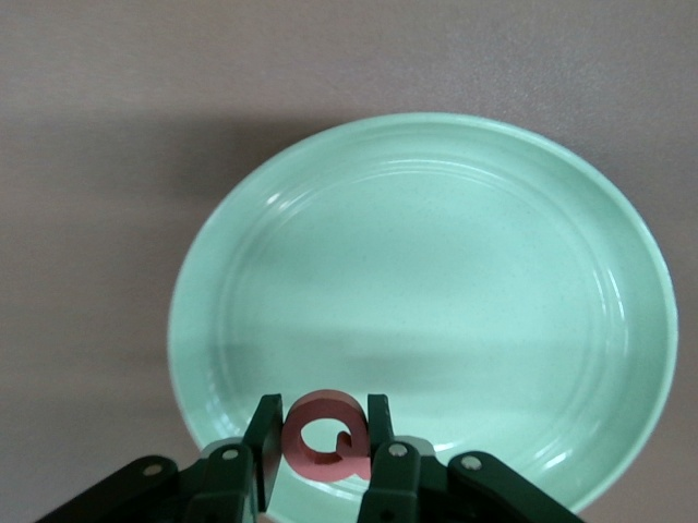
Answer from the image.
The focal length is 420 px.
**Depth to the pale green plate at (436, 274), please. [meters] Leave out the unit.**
0.18

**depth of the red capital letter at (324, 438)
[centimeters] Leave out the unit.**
20

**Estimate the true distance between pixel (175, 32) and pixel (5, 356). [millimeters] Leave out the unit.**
173

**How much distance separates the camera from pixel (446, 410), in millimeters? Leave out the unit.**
195

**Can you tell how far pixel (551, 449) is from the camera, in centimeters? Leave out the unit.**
19

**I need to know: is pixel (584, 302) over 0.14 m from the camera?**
Yes

